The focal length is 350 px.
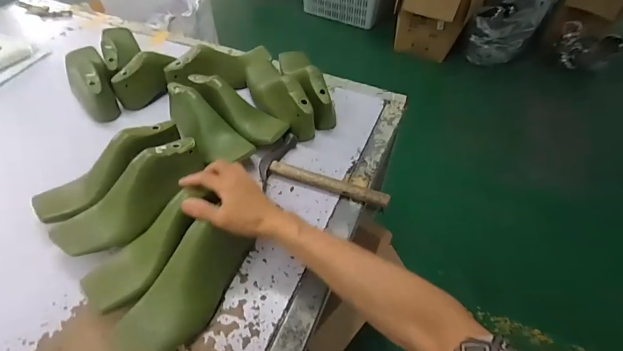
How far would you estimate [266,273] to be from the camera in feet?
1.617

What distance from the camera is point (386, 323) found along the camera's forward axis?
36.3 cm

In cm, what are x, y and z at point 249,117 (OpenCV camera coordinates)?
(-11.6, -10.9, 64.8)

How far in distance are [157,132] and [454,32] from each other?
2201mm

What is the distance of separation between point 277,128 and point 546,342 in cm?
108.8

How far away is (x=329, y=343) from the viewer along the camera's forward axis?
716 mm

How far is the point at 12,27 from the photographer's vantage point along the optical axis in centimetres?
91.6

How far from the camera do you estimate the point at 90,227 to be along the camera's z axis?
474 mm

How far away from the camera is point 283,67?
0.784 m

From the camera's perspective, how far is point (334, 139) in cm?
68.9

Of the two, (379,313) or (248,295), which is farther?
(248,295)

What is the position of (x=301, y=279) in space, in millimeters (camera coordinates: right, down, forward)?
(-14, 147, 489)

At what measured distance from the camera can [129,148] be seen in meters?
0.548

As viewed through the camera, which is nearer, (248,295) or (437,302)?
(437,302)

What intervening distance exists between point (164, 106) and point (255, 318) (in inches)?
19.17

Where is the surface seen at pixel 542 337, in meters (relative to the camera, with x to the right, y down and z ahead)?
(0.720, 0.505, 1.081)

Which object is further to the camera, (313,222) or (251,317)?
(313,222)

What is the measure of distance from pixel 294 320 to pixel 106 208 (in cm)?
30.2

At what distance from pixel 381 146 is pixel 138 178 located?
42.3 centimetres

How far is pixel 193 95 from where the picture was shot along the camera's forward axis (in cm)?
61.9

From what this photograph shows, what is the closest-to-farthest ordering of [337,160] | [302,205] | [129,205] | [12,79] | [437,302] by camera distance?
[437,302] → [129,205] → [302,205] → [337,160] → [12,79]

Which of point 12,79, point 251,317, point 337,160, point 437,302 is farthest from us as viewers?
point 12,79

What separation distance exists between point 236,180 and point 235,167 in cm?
3.1
